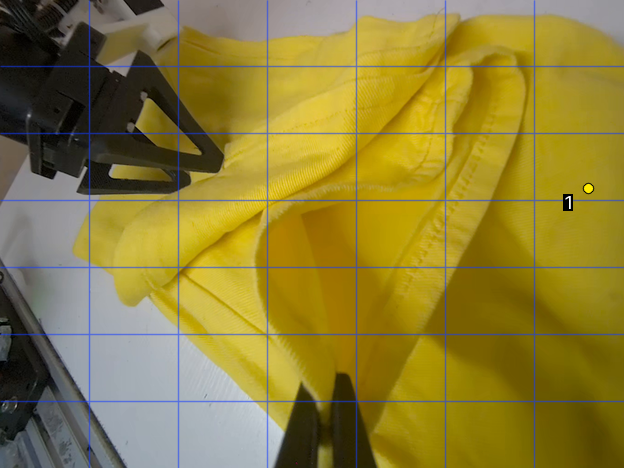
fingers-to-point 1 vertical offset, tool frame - Up by 0.037 m
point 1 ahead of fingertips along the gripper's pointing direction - 0.064 m
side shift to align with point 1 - Right by 0.120 m
